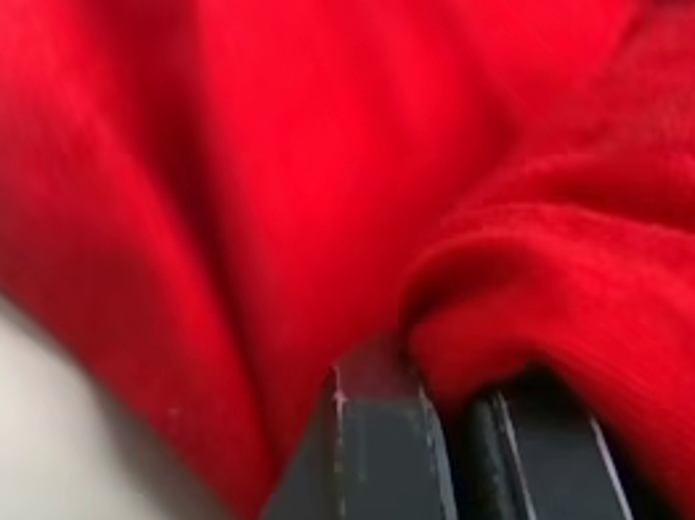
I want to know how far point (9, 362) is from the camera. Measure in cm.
10.8cm

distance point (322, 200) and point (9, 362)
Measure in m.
0.038m

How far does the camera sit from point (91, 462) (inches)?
4.1in

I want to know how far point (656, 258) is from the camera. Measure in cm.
8.2cm

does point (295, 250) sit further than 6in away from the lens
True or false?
false

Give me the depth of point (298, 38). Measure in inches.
5.1in

